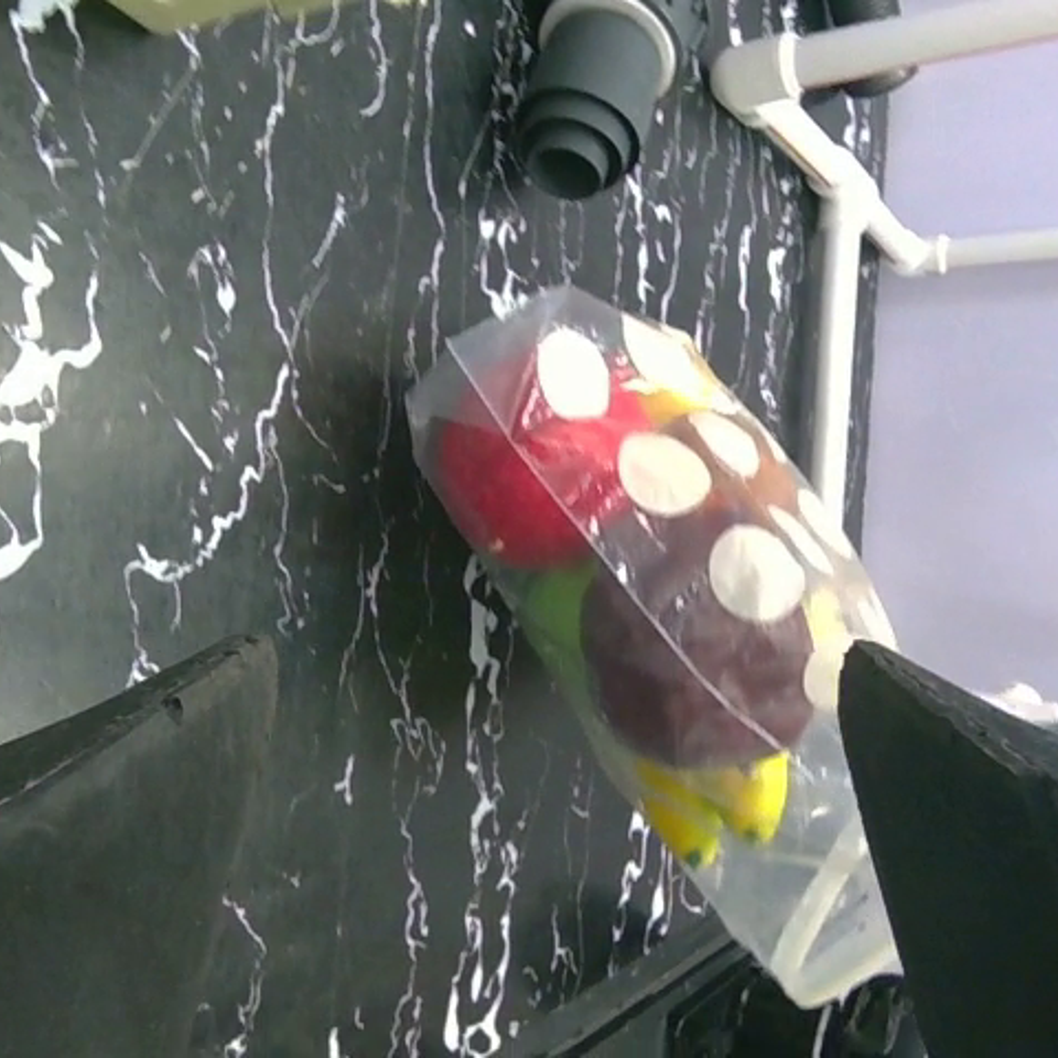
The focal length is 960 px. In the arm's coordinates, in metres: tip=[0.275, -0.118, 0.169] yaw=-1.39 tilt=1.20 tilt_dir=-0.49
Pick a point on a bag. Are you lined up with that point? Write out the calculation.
Bag: pixel (668, 585)
Where the gripper would land if it went straight down: (19, 589)
Offset right in the image: about 0.119 m
Offset up in the image: about -0.004 m
Image right, in the arm's axes = (cos(yaw), sin(yaw)) = (cos(-1.39), sin(-1.39)) = (0.180, -0.984)
Image up, in the arm's axes = (-sin(yaw), cos(yaw)) = (0.984, 0.180)
Move = offset right * image right + offset up * image up = 0.119 * (0.180, -0.984) + (-0.004) * (0.984, 0.180) = (0.017, -0.118) m
Goal = tip + move = (0.275, -0.118) + (0.017, -0.118) = (0.292, -0.236) m
Length of the move = sqrt(0.017^2 + (-0.118)^2) = 0.119 m
Lined up (within 0.02 m)? 0.119 >= 0.02, so no
